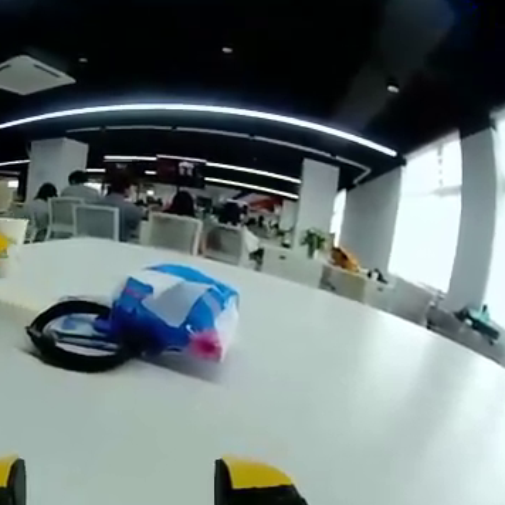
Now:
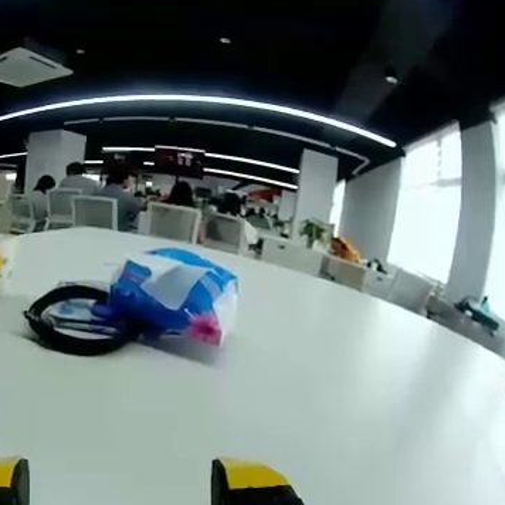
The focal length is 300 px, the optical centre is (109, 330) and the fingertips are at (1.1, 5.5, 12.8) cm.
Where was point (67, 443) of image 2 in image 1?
[67, 458]
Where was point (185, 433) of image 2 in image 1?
[185, 449]
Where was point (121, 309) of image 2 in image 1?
[123, 326]
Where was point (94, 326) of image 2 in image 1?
[96, 342]
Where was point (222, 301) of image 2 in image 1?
[223, 318]
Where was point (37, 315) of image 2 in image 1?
[39, 331]
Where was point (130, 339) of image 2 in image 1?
[132, 355]
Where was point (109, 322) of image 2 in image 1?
[111, 338]
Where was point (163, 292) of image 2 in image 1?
[165, 309]
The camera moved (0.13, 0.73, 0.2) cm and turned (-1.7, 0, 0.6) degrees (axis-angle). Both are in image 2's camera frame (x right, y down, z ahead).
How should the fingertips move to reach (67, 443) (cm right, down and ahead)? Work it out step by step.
Same point in image 1: (67, 458)
Lens distortion: small
Corrected for the turn = (67, 458) rotated by (1.7, 0, -0.6) degrees = (69, 448)
Parallax in y = 448 - 443 = 5 px, too small to triangulate
Depth by eye ≈ 18.9 cm
Right of the camera ≈ -2.8 cm
Down from the camera ≈ 7.6 cm
Offset = (right, down, depth) - fingertips = (-2.8, 7.6, 18.9) - (1.1, 5.5, 12.8) = (-3.9, 2.1, 6.1) cm
Between the fingers? no
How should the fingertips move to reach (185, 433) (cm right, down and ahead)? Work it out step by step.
Same point in image 1: (185, 449)
Lens distortion: too large to triangulate
Depth by eye ≈ 20.6 cm
Right of the camera ≈ 5.5 cm
Down from the camera ≈ 7.6 cm
Offset = (right, down, depth) - fingertips = (5.5, 7.6, 20.6) - (1.1, 5.5, 12.8) = (4.4, 2.1, 7.8) cm
Between the fingers? no
